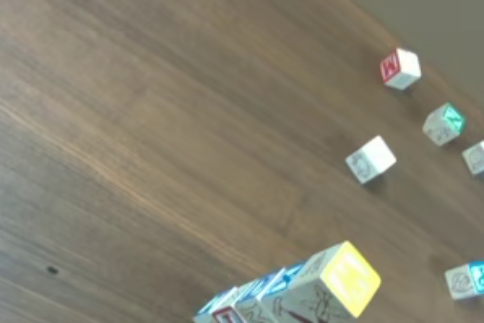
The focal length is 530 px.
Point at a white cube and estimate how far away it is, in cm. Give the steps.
Location: (371, 161)
Opposite edges: (354, 173), (387, 148)
Size in pixels = √((387 − 354)² + (173 − 148)²) = 41 px
Real size ≈ 3.9 cm
Depth = focal length × real size ÷ size in pixels = 530 × 3.9 ÷ 41 = 50.4 cm
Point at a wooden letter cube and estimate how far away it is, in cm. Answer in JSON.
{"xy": [445, 122], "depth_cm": 57.6}
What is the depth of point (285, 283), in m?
0.29
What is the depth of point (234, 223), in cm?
42.5
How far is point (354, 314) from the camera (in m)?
0.26
